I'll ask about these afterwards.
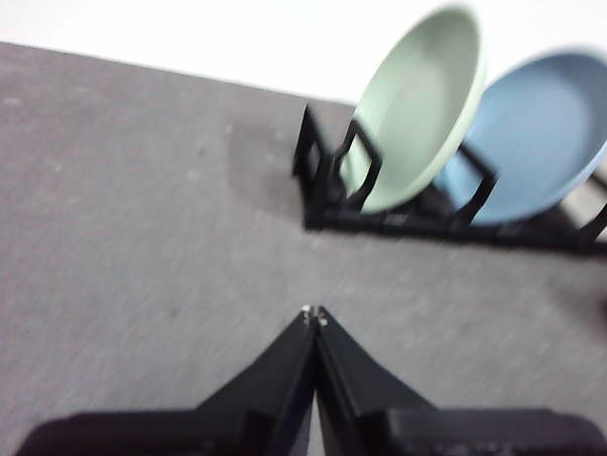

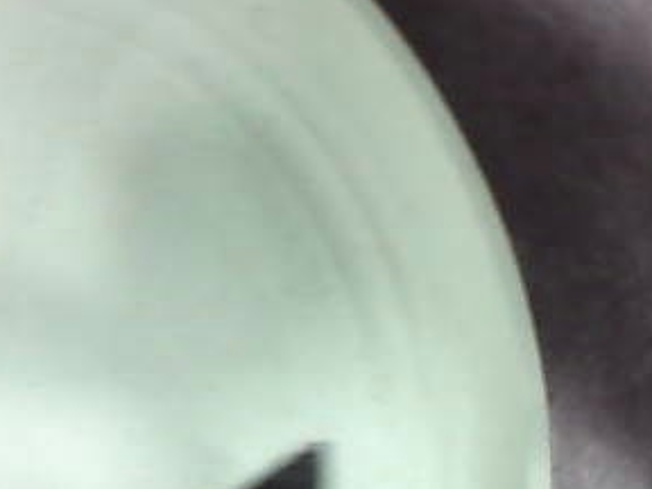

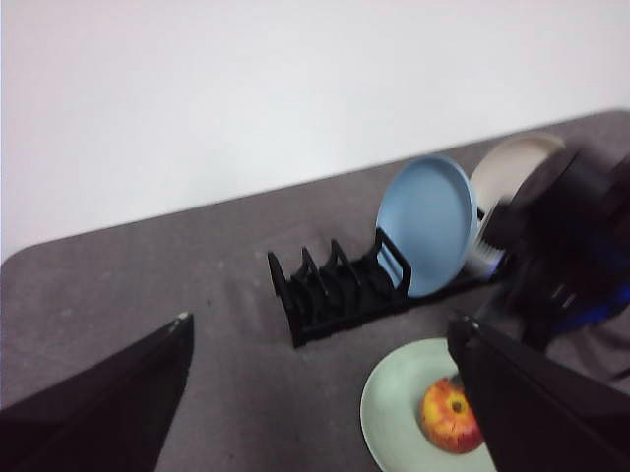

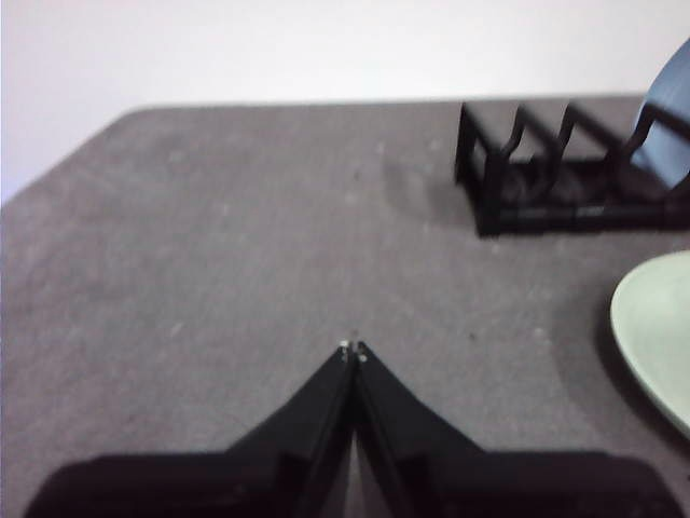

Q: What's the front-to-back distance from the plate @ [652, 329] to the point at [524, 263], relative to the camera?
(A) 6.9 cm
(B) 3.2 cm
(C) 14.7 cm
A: A
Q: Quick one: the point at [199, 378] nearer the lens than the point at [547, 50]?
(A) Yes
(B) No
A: A
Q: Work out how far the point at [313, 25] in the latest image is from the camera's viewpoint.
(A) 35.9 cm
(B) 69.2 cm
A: B
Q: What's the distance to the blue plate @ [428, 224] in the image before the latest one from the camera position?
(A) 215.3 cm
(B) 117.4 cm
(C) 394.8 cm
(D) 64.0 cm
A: D
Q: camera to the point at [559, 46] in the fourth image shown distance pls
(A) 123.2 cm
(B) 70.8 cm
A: B
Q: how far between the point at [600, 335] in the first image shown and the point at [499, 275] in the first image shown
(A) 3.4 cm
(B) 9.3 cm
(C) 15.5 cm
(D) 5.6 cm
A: B
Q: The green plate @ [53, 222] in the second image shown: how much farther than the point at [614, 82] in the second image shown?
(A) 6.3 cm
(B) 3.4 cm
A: B
